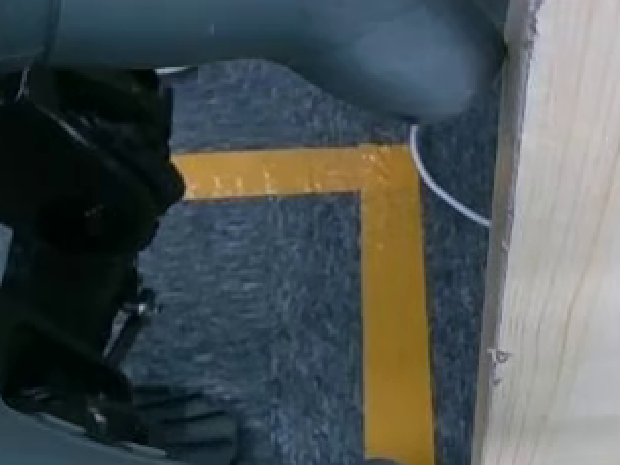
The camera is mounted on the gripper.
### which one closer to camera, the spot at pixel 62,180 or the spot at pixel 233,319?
The nearer one is the spot at pixel 62,180.

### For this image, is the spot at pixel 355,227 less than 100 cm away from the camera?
yes

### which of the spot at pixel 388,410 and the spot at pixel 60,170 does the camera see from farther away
The spot at pixel 388,410 is the more distant one.

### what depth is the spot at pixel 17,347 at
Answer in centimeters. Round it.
36 cm.

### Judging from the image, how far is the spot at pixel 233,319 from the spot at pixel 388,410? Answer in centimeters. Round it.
Approximately 16 cm.

